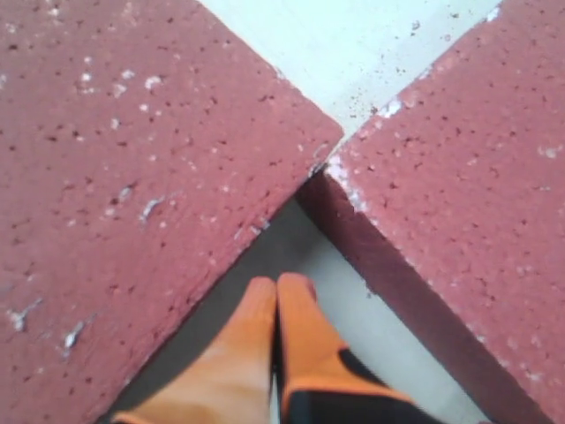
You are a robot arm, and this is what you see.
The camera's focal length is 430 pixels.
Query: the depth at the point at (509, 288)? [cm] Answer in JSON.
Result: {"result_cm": 12}
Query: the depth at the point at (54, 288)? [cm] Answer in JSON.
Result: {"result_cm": 11}
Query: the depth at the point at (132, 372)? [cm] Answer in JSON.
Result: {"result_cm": 10}
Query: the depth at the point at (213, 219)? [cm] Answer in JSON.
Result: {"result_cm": 11}
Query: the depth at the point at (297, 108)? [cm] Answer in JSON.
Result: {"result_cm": 12}
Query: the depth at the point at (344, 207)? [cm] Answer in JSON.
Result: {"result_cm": 13}
